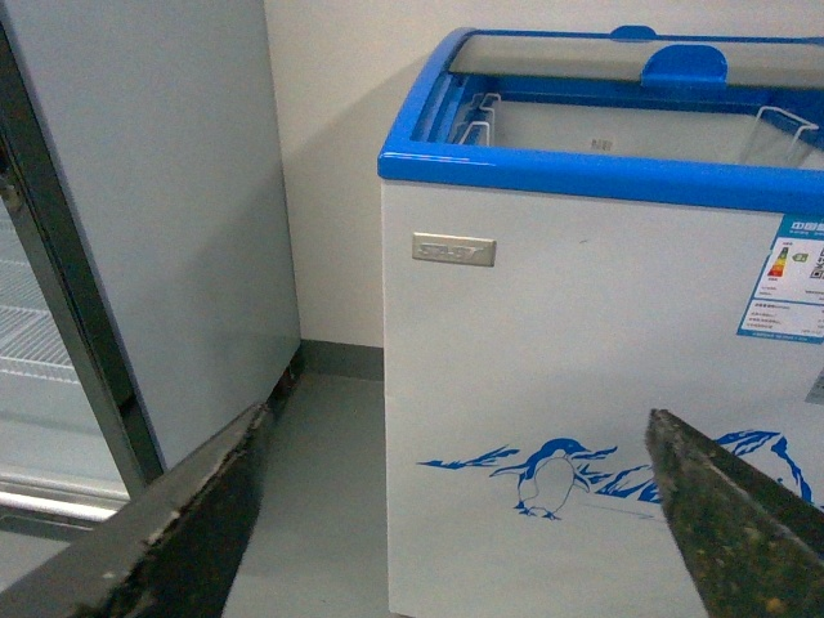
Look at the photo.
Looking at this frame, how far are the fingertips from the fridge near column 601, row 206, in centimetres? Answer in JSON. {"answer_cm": 33.7}
